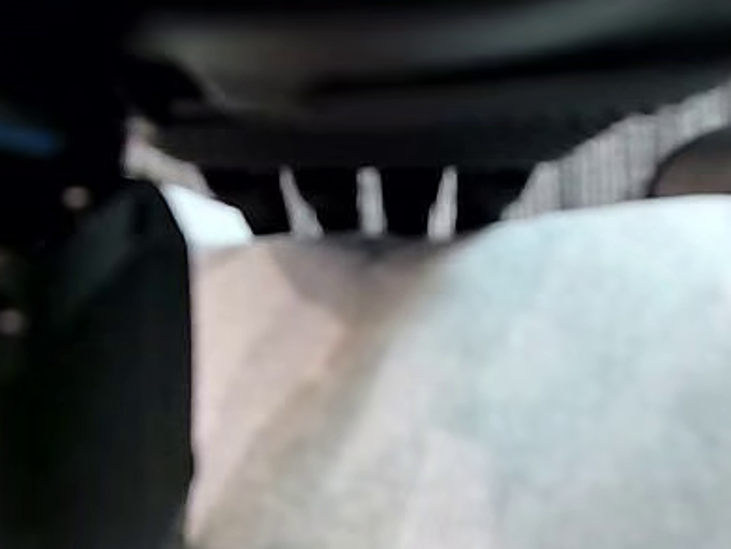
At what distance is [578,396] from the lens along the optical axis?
0.125 m

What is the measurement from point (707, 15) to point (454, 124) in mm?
28

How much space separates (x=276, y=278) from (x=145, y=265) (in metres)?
0.075

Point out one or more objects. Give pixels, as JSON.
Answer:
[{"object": "cushion", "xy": [649, 435]}]

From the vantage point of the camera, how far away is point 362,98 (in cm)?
6.1

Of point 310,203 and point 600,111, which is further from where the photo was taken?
point 310,203

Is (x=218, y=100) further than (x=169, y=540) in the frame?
No

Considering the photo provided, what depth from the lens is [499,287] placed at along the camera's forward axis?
132 mm

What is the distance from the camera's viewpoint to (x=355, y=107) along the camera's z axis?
0.063m

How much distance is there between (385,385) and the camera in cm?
12.9

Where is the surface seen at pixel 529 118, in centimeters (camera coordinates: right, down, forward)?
(2.0, -1.9, 6.7)

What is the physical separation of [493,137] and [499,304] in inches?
2.57

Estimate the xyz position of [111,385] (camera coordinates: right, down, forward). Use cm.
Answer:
(-3.1, 1.4, 7.2)

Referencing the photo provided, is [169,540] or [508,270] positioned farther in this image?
[508,270]

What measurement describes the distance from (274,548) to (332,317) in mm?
54

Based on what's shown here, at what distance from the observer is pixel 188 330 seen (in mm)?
85

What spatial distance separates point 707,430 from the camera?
0.118m

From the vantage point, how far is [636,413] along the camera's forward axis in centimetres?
12.2
